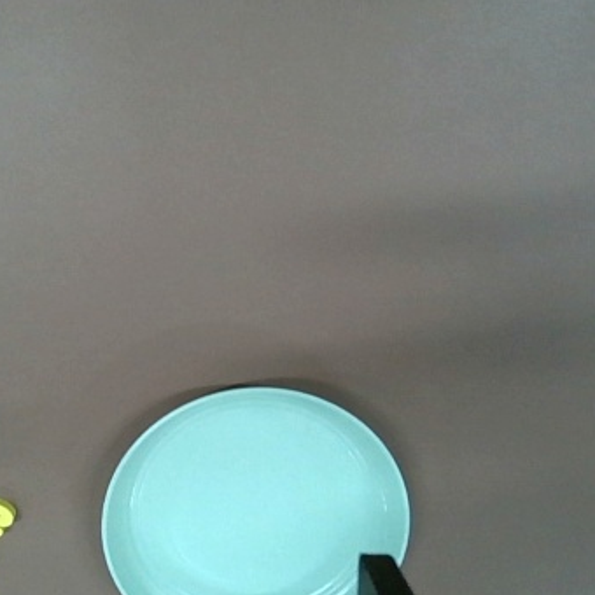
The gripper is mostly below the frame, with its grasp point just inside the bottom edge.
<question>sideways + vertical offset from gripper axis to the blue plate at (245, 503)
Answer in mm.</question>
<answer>Right 38 mm / down 94 mm.</answer>
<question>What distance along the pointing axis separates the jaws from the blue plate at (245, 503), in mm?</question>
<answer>278 mm.</answer>
